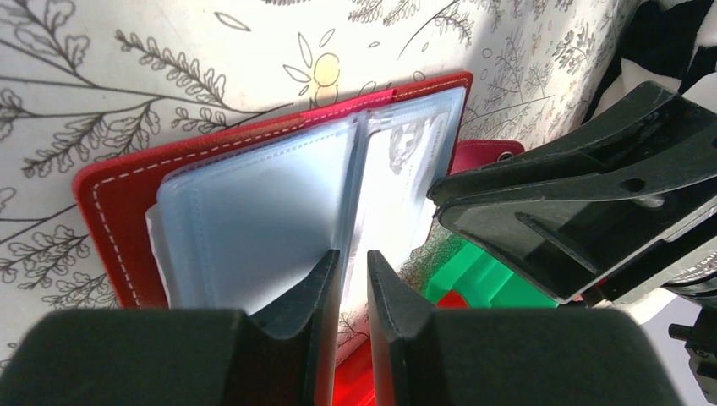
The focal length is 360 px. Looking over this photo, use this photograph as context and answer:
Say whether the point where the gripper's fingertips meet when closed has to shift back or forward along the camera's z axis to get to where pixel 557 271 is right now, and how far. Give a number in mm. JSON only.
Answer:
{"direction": "forward", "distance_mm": 32}

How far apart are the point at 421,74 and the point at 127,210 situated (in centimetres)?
11.5

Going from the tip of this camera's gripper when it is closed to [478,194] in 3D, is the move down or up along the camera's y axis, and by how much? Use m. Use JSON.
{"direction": "up", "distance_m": 0.025}

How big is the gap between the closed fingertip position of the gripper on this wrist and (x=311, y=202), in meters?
0.035

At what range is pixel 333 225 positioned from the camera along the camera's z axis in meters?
0.143

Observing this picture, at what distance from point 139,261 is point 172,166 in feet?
0.086

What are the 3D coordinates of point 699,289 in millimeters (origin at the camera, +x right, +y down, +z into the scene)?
(182, 44, 193)

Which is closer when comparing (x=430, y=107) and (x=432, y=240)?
(x=430, y=107)

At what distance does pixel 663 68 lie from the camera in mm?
324

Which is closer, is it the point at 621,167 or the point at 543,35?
the point at 621,167

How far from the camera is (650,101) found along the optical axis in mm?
169

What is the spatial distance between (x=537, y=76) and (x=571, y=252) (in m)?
0.137

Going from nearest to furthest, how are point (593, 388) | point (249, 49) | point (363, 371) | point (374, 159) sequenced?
point (593, 388), point (249, 49), point (374, 159), point (363, 371)

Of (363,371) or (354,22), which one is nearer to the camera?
(354,22)

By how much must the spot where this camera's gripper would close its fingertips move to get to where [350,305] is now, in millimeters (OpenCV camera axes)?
(-3, 35, 50)

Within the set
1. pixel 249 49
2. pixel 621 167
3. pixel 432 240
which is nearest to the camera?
pixel 249 49

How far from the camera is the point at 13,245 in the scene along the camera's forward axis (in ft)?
0.238

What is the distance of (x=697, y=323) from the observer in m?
0.228

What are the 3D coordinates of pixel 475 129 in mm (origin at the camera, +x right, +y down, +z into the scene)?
(67, -45, 211)

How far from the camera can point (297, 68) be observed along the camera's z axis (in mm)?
102

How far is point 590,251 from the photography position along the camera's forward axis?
172 mm

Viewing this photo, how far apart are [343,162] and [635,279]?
0.152 metres

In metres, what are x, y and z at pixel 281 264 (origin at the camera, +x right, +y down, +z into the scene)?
(-0.028, 0.020, 0.128)

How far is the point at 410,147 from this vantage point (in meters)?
0.153

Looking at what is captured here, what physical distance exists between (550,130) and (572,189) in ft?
0.684

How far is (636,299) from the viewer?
17.4 centimetres

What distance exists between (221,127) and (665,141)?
0.195 meters
